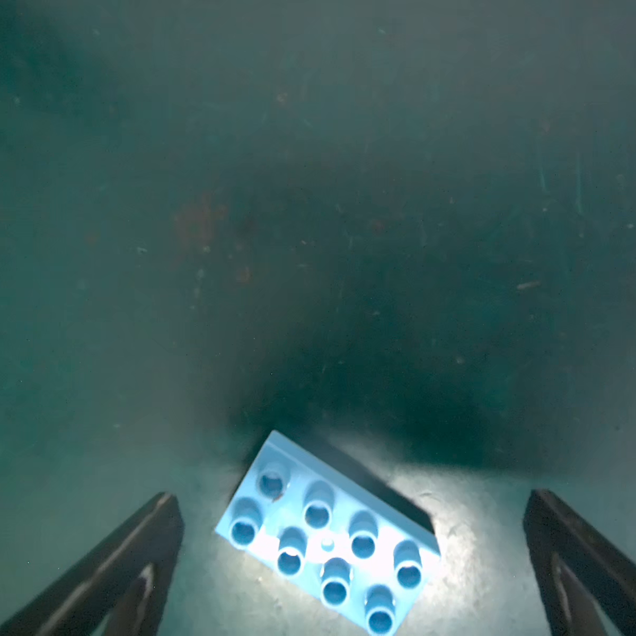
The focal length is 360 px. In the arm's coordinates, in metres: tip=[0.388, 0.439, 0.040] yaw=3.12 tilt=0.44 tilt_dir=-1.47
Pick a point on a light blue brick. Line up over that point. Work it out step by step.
Light blue brick: at (328, 542)
Where the gripper would land: (346, 497)
Offset right in the image ≈ -0.005 m
Offset up in the image ≈ -0.012 m
Image right, in the arm's axes = (cos(yaw), sin(yaw)) = (cos(3.12), sin(3.12)) = (-1.000, 0.022)
Image up, in the arm's axes = (-sin(yaw), cos(yaw)) = (-0.022, -1.000)
Move = offset right × image right + offset up × image up = -0.005 × (-1.000, 0.022) + (-0.012) × (-0.022, -1.000) = (0.005, 0.012) m
Goal = tip + move = (0.388, 0.439) + (0.005, 0.012) = (0.393, 0.451) m
Distance to move = √(0.005² + 0.012²) = 0.013 m
Already lined up (within 0.02 m)? 0.013 < 0.02, so yes
